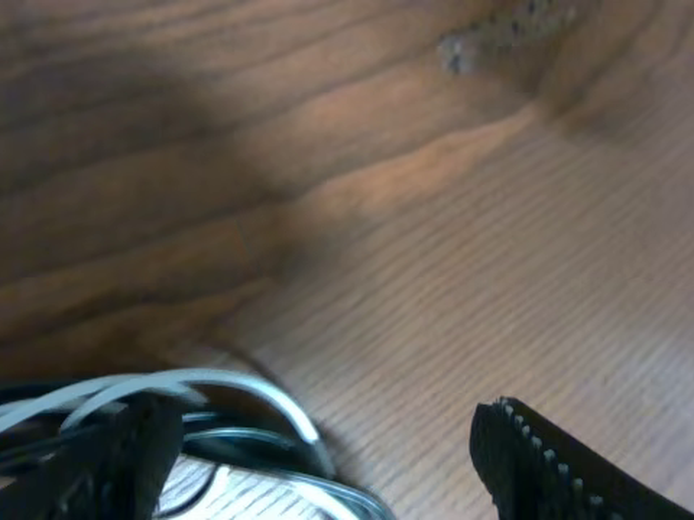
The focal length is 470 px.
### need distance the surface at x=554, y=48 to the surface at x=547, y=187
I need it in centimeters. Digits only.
6.3

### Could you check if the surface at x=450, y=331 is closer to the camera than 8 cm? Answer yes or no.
no

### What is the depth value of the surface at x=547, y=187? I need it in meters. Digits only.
0.196

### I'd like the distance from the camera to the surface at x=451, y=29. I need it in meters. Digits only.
0.183

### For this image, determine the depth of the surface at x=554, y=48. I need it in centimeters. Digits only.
20.7

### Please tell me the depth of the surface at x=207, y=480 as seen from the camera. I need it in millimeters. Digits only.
130

